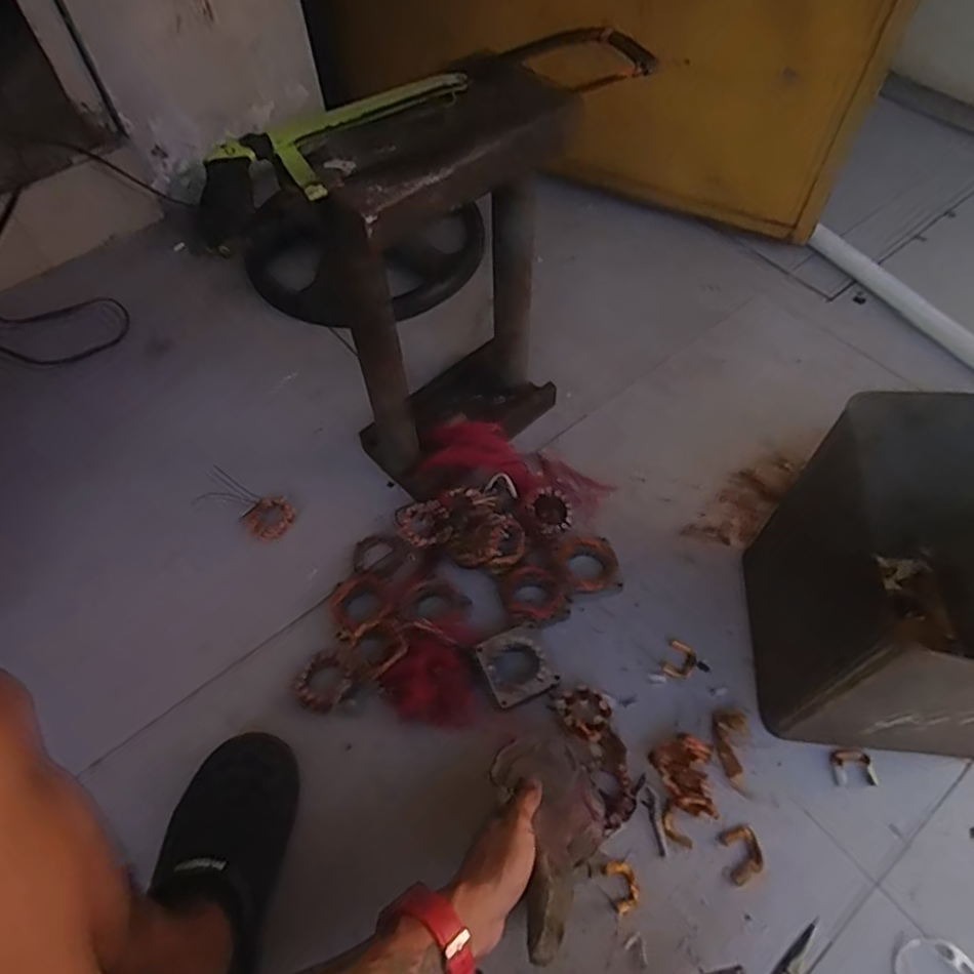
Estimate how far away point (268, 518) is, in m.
0.836
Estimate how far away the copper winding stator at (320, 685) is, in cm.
71.7
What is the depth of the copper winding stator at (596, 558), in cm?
79.3
